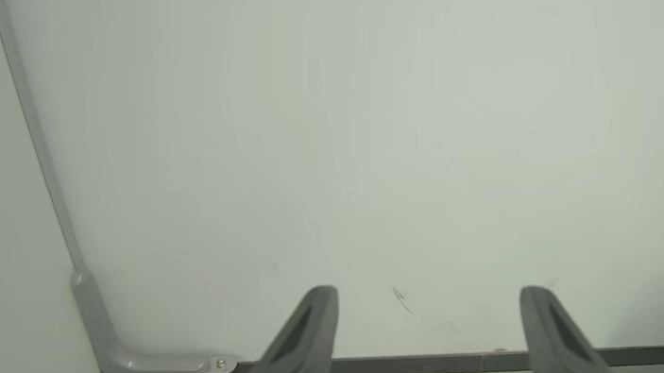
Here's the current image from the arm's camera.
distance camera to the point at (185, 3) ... 703 millimeters
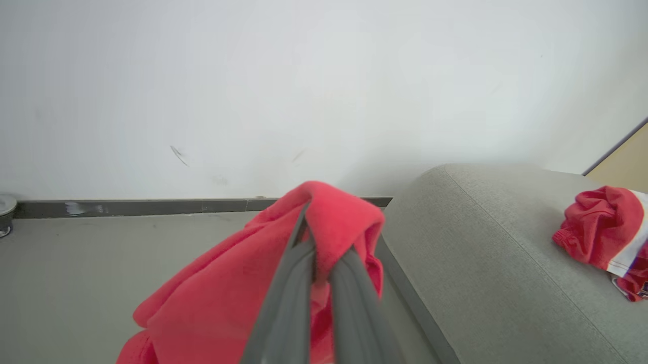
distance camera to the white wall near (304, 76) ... 507 millimeters
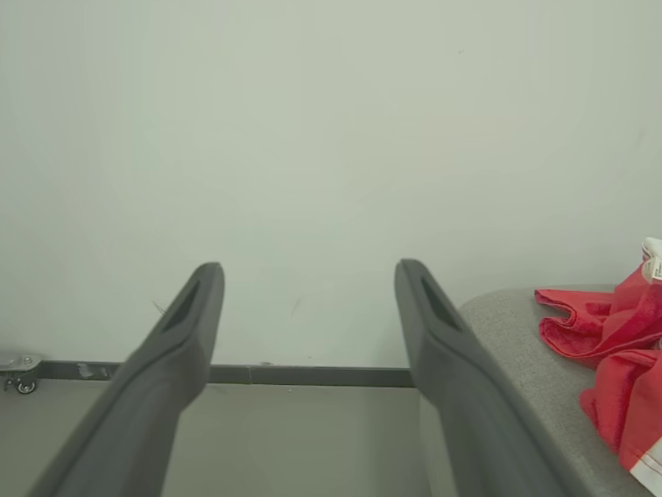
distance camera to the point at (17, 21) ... 651 millimeters
